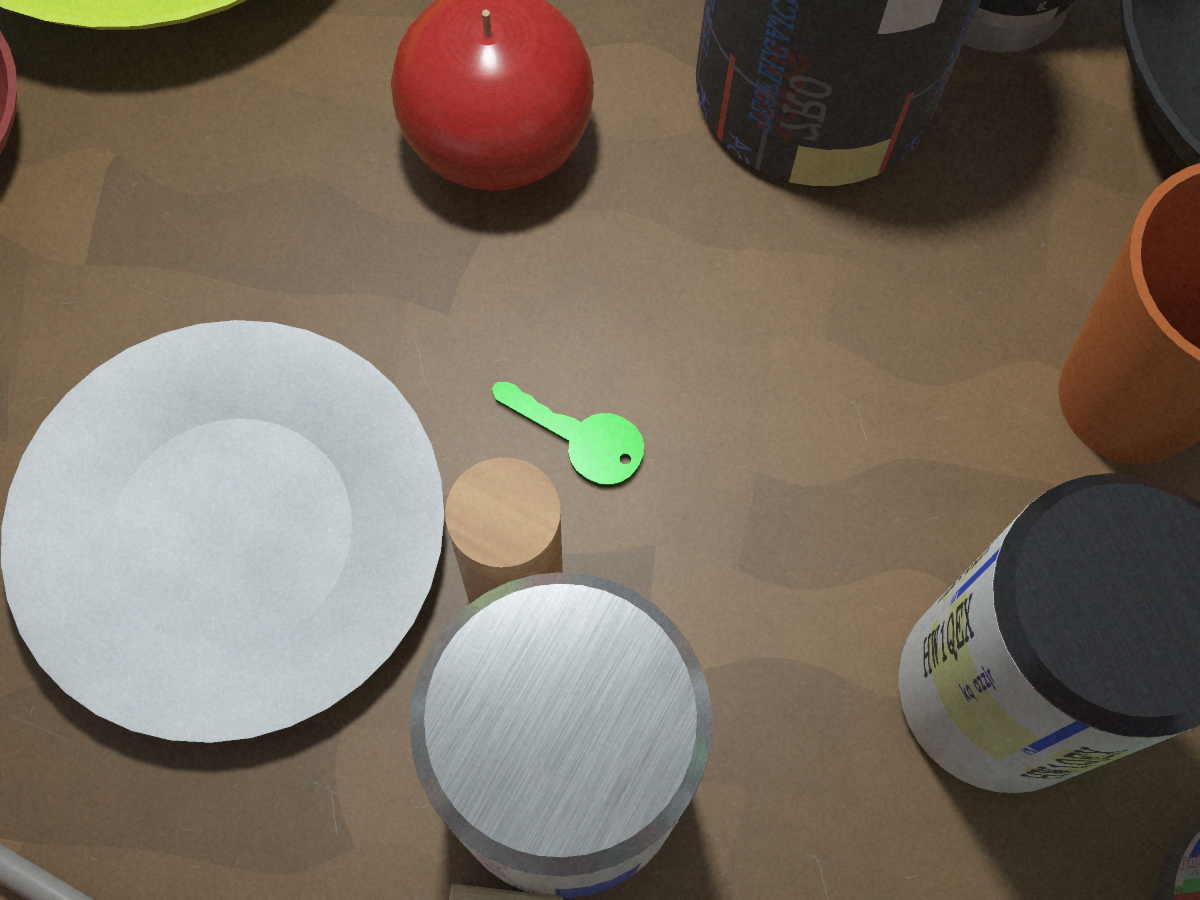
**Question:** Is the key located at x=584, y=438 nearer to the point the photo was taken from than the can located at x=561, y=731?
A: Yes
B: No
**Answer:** B

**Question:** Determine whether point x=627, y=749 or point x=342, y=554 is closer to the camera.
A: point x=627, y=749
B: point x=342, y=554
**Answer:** A

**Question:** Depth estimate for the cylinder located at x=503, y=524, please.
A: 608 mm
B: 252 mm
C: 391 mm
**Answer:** C

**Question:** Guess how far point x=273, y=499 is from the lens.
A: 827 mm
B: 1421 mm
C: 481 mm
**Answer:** C

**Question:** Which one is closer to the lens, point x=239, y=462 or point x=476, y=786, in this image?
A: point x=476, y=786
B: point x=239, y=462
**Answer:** A

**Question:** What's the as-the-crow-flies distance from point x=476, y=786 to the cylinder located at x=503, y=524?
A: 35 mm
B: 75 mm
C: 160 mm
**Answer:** B

